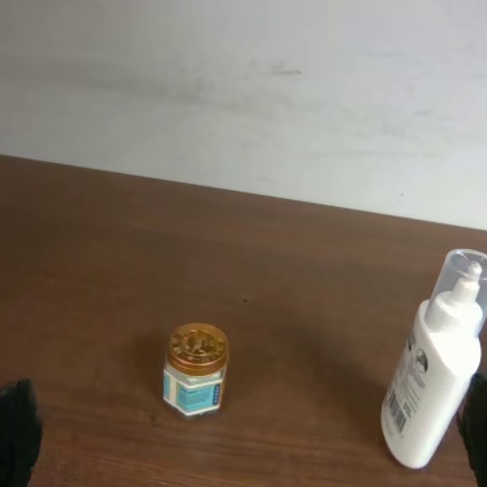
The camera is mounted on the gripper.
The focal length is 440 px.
Query: How far into the scene is the small gold-lidded jar @ (198,346), counting from the camera in centimeters?
Result: 27.8 cm.
Query: How far into the scene is the bottle @ (438,364), counting from the camera in centimeters?
Result: 23.1 cm.
Query: Judging by the image, how wide do you think the small gold-lidded jar @ (198,346) is in centimeters?
Result: 3.7 cm.
Query: How long is the small gold-lidded jar @ (198,346) physically in centimeters?
Result: 6.0 cm.
